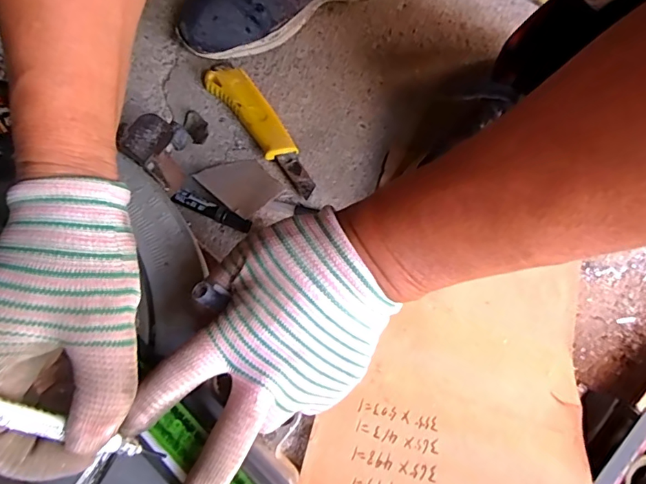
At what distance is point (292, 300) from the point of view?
10.51 inches

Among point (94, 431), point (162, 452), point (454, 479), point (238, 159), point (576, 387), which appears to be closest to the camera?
point (94, 431)

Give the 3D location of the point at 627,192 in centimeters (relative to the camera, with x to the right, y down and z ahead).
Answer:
(11.0, -1.8, 19.1)

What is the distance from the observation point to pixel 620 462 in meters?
0.346

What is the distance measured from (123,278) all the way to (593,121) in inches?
8.02

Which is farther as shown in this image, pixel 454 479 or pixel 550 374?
pixel 550 374

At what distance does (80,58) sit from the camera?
0.695ft

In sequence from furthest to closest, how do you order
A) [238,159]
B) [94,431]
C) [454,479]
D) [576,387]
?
1. [238,159]
2. [576,387]
3. [454,479]
4. [94,431]

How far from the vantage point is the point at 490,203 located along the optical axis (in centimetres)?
22.6

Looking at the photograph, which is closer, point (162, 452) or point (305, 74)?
point (162, 452)

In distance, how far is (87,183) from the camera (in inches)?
8.33

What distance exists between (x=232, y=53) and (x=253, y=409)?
0.383 metres

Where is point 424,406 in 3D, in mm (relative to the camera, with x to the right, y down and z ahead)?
(72, 120, 356)

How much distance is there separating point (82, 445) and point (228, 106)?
369mm

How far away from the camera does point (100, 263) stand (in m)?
0.204

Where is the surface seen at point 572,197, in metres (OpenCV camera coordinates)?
(0.098, -0.017, 0.205)

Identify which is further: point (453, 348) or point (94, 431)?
point (453, 348)

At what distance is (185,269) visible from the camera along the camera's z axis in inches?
13.19

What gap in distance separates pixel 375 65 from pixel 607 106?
0.362 m

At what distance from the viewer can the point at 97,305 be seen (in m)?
0.199

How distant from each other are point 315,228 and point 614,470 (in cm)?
26.3

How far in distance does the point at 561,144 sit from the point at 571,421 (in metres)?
0.256

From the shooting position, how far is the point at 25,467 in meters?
0.190
